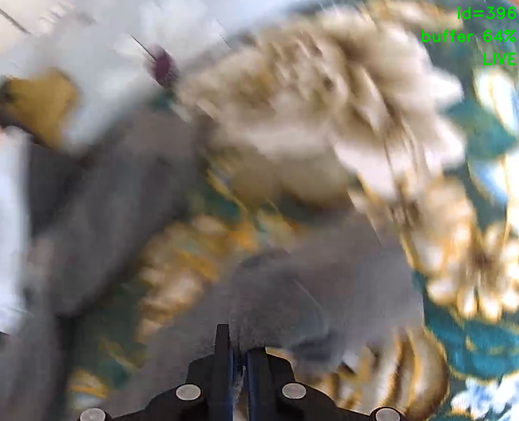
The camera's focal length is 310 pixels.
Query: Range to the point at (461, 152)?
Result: I'd estimate 15.2 cm.
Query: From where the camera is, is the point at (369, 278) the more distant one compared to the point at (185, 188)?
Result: no
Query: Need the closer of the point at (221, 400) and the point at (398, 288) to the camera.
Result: The point at (221, 400).
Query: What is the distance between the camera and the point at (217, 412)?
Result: It's 6.5 cm away.
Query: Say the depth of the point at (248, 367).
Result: Somewhere near 8.6 cm.
